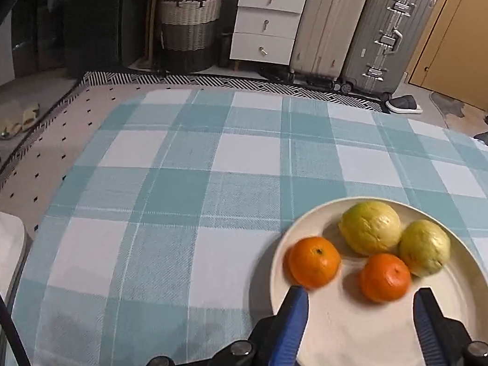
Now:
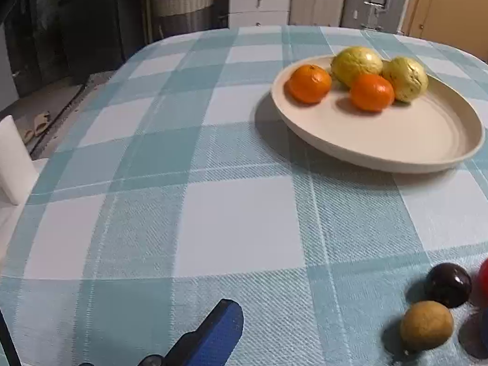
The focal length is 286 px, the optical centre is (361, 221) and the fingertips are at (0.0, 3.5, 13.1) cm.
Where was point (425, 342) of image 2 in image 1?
out of view
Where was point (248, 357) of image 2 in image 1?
out of view
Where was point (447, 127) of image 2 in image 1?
[458, 304]
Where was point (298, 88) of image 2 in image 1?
[301, 270]
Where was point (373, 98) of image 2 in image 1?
[387, 294]
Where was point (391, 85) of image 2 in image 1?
[408, 267]
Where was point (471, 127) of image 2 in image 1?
[482, 307]
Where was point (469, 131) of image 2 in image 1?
[480, 311]
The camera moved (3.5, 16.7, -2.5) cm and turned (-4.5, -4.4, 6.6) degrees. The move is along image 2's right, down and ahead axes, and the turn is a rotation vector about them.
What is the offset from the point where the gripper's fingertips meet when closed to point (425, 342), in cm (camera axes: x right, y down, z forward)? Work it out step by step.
Same point in image 1: out of view, so can't triangulate
Estimated depth ≈ 14.2 cm
Right of the camera ≈ 3.4 cm
Down from the camera ≈ 6.5 cm
From the fingertips = (right, down, depth) − fingertips = (3.4, 6.5, 14.2) − (0.0, 3.5, 13.1) = (3.4, 3.0, 1.1) cm
If I closed now, would that point be between the fingertips? no
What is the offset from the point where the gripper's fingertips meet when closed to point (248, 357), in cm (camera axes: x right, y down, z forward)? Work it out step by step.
Same point in image 1: out of view, so can't triangulate
Estimated depth ≈ 13.8 cm
Right of the camera ≈ -6.3 cm
Down from the camera ≈ 7.7 cm
From the fingertips = (right, down, depth) − fingertips = (-6.3, 7.7, 13.8) − (0.0, 3.5, 13.1) = (-6.3, 4.2, 0.7) cm
If I closed now, would that point be between the fingertips? no
